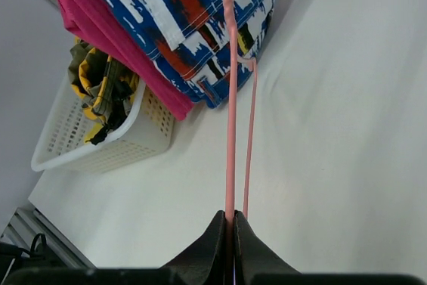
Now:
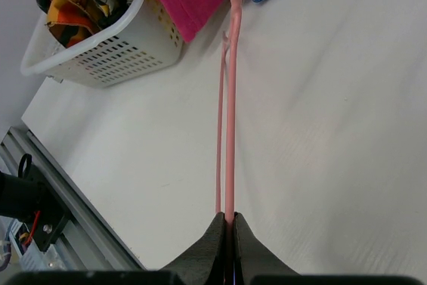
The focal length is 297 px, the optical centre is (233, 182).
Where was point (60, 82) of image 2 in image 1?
[63, 166]
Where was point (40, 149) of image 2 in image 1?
[47, 226]
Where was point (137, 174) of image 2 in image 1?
[139, 249]
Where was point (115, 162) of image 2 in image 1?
[118, 239]
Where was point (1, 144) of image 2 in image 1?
[9, 224]
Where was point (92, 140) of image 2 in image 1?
[96, 220]
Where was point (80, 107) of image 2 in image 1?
[83, 189]
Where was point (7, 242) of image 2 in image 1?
out of view
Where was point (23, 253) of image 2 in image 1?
out of view
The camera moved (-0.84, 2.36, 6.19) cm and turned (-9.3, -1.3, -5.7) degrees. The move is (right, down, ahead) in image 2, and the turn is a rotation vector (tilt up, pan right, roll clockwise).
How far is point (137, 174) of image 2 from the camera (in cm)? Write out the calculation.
In image 1: (139, 249)
Lens distortion: small
With the camera's turn undone = (139, 249) rotated by (9.3, 1.3, 5.7) degrees = (145, 191)
Shift in y = 191 - 174 = 17 px
Pixels from centre = 191 - 182 = 9 px
Depth = (focal length * move down - pixels from centre * move ahead) / shift = (297 * 2.36 - 9 * 6.19) / 17 = (700.92 - 55.71) / 17 = 645.21 / 17 = 38.0 cm
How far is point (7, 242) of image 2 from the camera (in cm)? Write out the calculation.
In image 1: out of view, so can't triangulate
Depth by eye: about 48.7 cm
